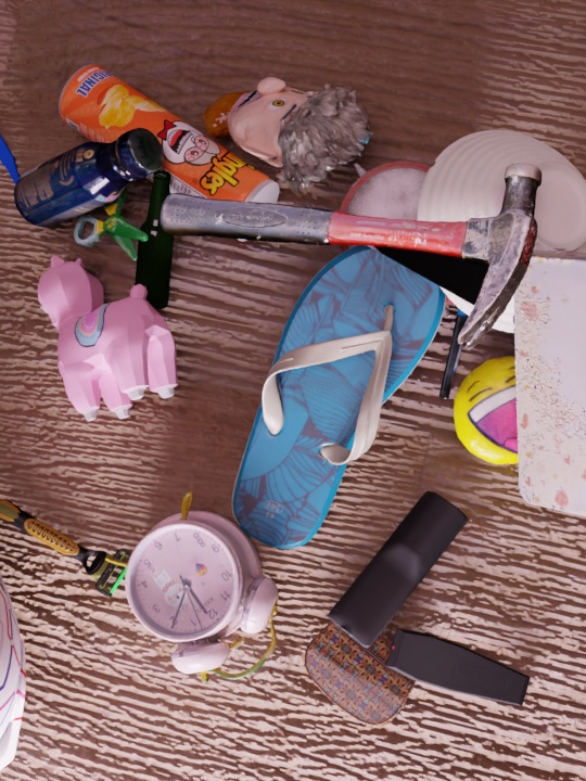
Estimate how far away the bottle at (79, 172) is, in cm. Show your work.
Edge pixels: (19, 211), (159, 141)
Real span across the view: about 14.1 cm
Apparent span = sqrt((159 - 19)^2 + (211 - 141)^2) = 157 px
Focal length: about 1000 px
Depth = focal length * real span / apparent span = 1000 * 14.1 / 157 = 89.8 cm
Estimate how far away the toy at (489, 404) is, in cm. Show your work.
Edge pixels: (490, 359), (493, 465)
Real span across the view: about 9.1 cm
Apparent span = sqrt((493 - 490)^2 + (465 - 359)^2) = 106 px
Depth = focal length * real span / apparent span = 1000 * 9.1 / 106 = 85.8 cm
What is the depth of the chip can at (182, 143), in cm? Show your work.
Edge pixels: (73, 73), (275, 201)
Real span across the view: about 21.9 cm
Apparent span = sqrt((275 - 73)^2 + (201 - 73)^2) = 239 px
Depth = focal length * real span / apparent span = 1000 * 21.9 / 239 = 91.6 cm
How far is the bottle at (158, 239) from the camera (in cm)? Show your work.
Edge pixels: (162, 170), (151, 305)
Real span across the view: about 12.3 cm
Apparent span = sqrt((162 - 151)^2 + (305 - 170)^2) = 135 px
Depth = focal length * real span / apparent span = 1000 * 12.3 / 135 = 91.1 cm
